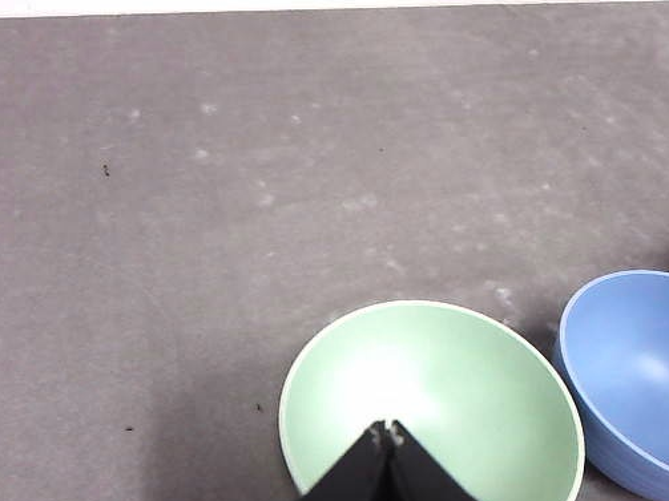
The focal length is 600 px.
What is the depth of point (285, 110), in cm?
59.4
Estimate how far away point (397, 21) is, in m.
0.76
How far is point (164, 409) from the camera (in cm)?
36.4
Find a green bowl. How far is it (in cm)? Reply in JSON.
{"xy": [436, 367], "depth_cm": 36.4}
